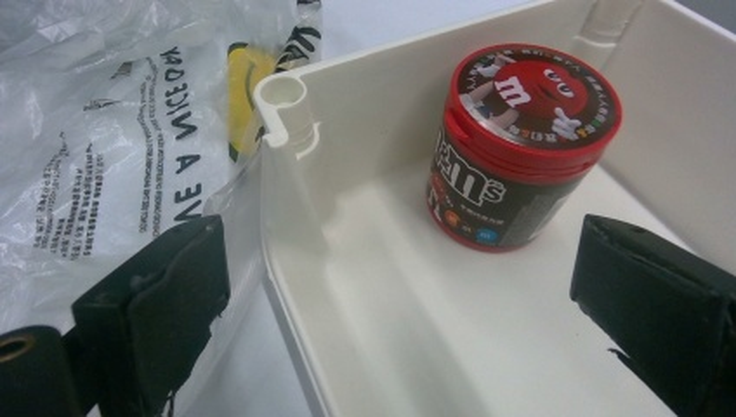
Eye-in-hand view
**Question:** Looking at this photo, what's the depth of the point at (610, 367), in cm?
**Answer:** approx. 15.9 centimeters

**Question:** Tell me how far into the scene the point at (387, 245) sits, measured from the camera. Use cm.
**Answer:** approx. 18.9 centimeters

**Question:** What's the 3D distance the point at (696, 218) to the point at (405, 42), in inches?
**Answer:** approx. 6.6 inches

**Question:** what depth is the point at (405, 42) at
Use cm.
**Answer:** approx. 15.2 centimeters

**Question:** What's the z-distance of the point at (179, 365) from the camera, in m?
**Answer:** approx. 0.064 meters

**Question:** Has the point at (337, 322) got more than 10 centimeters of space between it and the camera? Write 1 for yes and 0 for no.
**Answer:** 1

